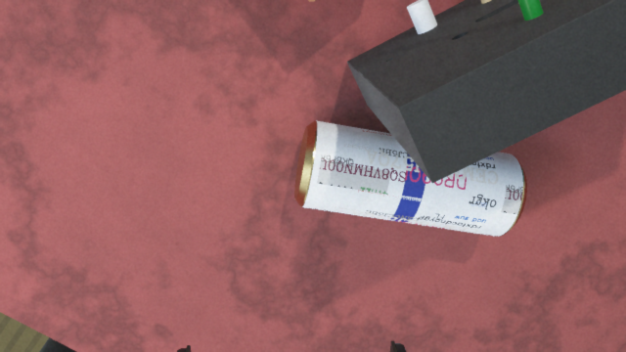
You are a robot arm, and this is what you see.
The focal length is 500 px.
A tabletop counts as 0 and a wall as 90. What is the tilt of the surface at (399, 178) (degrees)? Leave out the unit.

17

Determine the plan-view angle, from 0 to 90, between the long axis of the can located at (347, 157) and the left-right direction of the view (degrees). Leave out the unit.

11

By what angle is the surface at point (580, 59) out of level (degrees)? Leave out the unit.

0

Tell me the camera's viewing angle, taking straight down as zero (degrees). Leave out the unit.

19

